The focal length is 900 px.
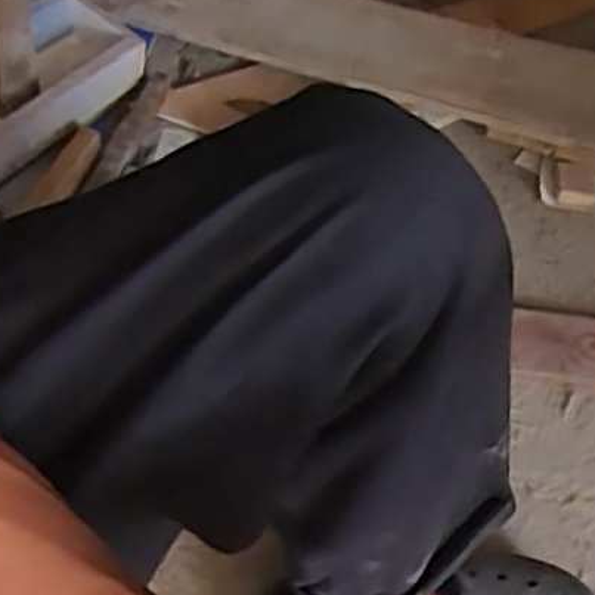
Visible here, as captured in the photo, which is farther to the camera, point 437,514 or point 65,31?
point 65,31

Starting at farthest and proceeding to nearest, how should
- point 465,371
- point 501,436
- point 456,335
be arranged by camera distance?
point 501,436 → point 465,371 → point 456,335

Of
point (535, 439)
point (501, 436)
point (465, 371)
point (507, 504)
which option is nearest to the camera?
point (465, 371)

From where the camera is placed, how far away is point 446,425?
0.45m

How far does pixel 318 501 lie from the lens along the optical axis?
0.44 metres

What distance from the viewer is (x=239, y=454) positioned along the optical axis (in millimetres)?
393

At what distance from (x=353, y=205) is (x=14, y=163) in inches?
29.01

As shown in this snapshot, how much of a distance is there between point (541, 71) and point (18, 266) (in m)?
0.83

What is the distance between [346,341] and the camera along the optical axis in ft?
1.11

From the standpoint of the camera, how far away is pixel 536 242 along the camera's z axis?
1020mm

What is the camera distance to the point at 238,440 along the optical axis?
0.39 metres

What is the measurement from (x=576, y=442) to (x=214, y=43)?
0.62 metres

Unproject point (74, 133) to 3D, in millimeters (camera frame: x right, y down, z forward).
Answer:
(-246, -181, 977)

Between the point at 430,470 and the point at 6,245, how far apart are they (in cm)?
25.0

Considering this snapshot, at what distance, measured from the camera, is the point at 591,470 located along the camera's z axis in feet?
2.82

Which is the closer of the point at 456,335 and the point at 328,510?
the point at 456,335

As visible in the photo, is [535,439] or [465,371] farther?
[535,439]

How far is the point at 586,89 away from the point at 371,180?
809 millimetres

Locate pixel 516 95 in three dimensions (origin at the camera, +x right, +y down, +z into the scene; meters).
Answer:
(0.255, -0.236, 1.053)

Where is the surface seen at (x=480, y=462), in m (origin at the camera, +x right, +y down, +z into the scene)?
(0.109, 0.098, 0.546)

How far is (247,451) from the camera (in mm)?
393

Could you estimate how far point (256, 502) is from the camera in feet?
1.38

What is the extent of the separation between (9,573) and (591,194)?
898mm
